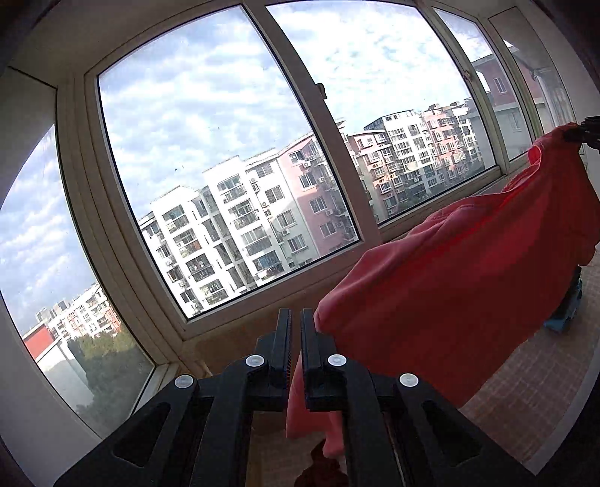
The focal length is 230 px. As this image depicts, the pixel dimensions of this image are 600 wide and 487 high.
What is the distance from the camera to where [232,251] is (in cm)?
50.4

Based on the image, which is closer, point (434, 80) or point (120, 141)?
point (120, 141)

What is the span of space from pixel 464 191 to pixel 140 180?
3.377 feet

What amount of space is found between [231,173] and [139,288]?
32.8cm

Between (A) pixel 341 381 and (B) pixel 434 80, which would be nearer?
(A) pixel 341 381

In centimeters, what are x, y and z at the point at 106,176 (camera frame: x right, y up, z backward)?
(-41.0, 16.1, -34.4)

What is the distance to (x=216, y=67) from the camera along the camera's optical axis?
0.377 m

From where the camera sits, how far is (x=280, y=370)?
75 millimetres

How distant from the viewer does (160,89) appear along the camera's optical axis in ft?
1.143

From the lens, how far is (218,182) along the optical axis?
457 millimetres

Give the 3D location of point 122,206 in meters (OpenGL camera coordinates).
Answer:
(-0.372, 0.095, -0.375)

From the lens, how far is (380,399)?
0.203 feet

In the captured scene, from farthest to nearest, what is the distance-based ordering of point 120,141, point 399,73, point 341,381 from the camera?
point 399,73 > point 120,141 > point 341,381

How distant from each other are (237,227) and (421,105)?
0.760 metres

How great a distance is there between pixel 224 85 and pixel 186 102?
0.092 meters

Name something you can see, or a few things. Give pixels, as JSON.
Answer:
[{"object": "red garment", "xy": [450, 270]}]

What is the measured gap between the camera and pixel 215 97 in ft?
1.314

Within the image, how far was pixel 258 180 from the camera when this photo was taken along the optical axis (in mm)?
480
